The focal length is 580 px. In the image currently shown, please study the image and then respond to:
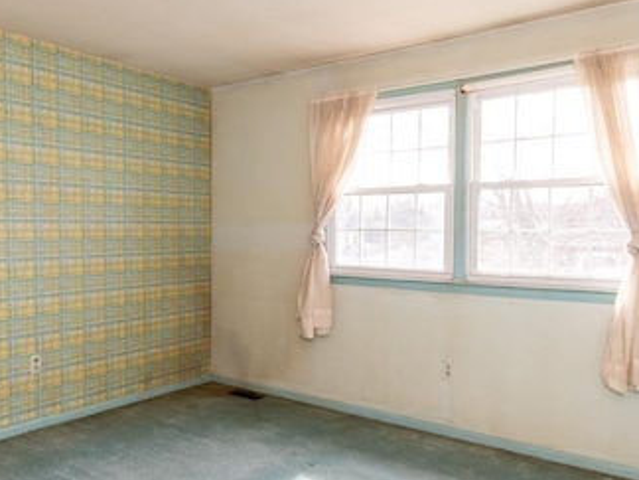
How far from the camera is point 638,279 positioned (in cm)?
311

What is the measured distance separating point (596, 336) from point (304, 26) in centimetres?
239

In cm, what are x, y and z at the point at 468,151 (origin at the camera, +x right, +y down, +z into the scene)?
(90, -54, 374)

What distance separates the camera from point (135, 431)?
361cm

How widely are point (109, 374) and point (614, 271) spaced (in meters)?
3.29

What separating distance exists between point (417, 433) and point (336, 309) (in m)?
1.00

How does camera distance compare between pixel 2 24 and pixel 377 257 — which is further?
pixel 377 257

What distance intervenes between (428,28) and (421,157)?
804mm

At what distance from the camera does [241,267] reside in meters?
4.76

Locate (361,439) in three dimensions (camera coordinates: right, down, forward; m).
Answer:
(0.25, 1.26, 3.67)

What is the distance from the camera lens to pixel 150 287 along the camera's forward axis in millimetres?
4411

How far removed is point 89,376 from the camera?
12.9ft

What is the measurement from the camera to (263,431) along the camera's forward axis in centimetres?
374

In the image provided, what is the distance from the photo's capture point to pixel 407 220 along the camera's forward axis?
13.2 feet

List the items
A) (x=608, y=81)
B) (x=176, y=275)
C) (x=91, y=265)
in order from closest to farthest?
(x=608, y=81) < (x=91, y=265) < (x=176, y=275)

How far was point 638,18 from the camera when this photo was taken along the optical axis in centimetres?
322

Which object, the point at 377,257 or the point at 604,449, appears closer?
the point at 604,449

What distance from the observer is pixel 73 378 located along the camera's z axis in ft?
12.5

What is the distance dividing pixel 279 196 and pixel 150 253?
1.10 metres

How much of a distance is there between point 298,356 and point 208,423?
3.02 feet

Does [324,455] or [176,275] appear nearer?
[324,455]

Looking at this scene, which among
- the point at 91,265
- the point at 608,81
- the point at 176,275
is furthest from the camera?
the point at 176,275

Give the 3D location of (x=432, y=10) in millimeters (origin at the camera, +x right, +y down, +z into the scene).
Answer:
(597, -1239, 3281)
